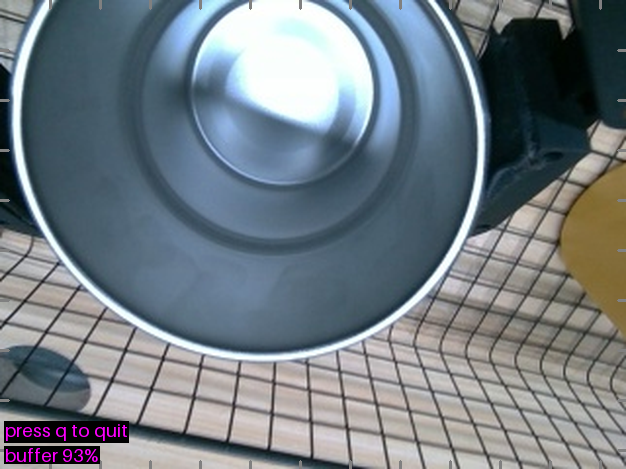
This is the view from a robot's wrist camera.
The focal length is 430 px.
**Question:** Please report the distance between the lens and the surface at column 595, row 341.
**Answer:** About 8.1 inches.

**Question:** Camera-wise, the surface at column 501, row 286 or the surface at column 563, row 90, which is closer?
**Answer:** That would be the surface at column 563, row 90.

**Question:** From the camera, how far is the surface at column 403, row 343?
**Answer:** I'd estimate 7.9 inches.

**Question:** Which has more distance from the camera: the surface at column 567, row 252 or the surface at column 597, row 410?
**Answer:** I think the surface at column 597, row 410.

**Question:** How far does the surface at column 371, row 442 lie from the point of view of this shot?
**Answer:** Depth: 9.2 inches.

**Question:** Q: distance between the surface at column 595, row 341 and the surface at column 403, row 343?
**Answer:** Around 3.6 inches, point to point.

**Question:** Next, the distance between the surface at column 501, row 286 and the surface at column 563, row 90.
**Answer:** approx 5.4 inches

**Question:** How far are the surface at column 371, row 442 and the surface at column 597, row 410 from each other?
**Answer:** About 4.7 inches apart.

